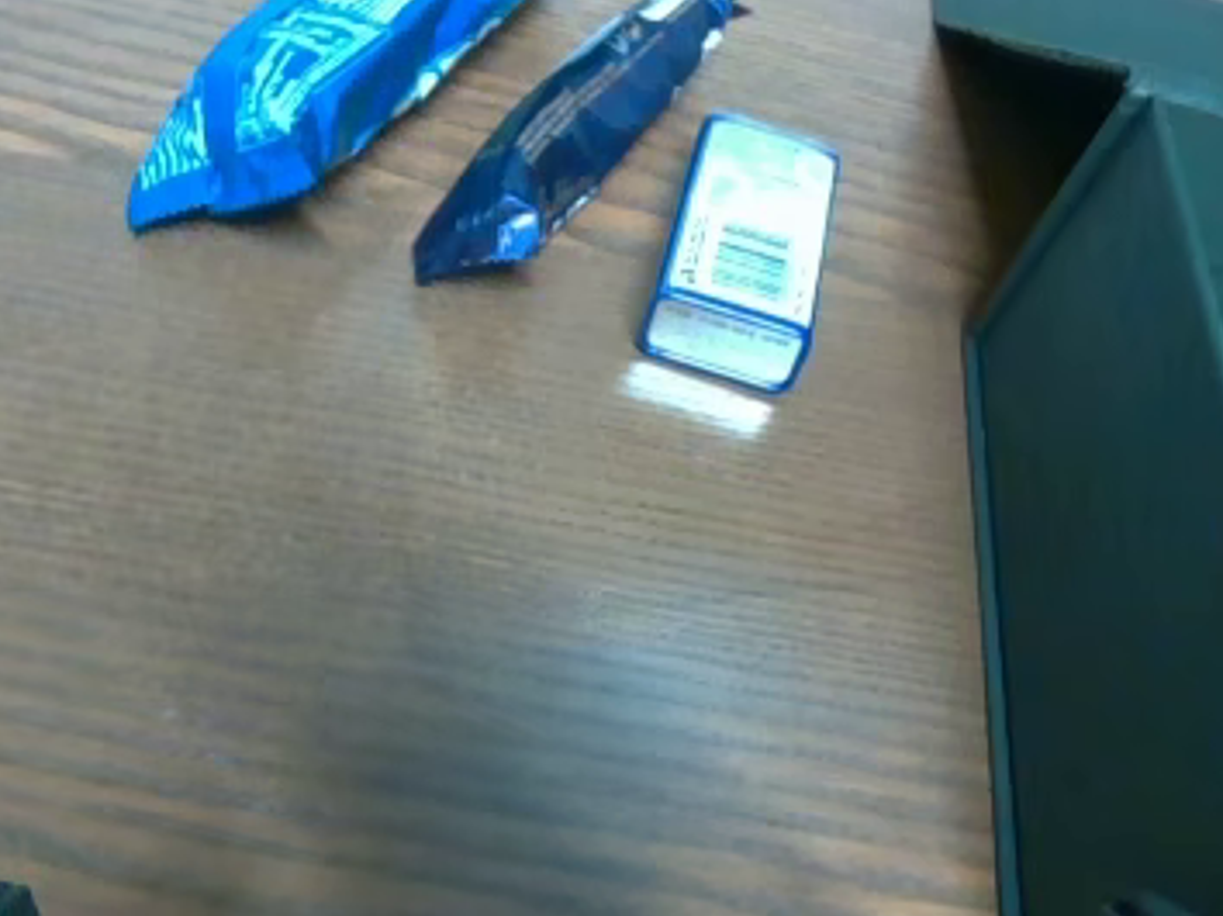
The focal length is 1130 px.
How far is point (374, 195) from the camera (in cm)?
29.4
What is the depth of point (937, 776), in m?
0.230
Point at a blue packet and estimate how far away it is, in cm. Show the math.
Position in the image: (564, 136)
Opposite edges: (532, 93), (610, 171)
Size in pixels = √((610 - 532)² + (171 - 93)²) = 110 px
True size ≈ 2.9 cm
Depth = focal length · true size / size in pixels = 1130 · 2.9 / 110 = 29.8 cm
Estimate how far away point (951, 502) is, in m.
0.272
